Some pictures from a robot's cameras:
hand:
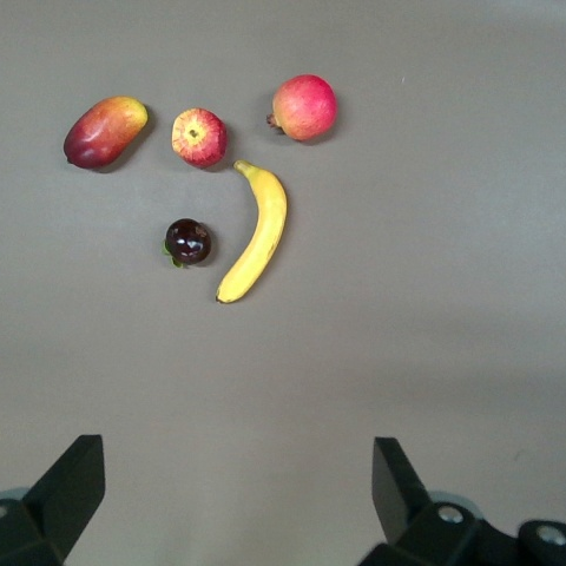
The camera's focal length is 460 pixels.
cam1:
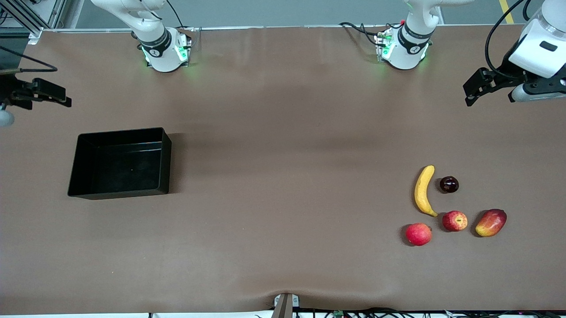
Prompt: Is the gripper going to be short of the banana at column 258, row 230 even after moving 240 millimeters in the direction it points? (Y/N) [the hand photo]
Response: Y

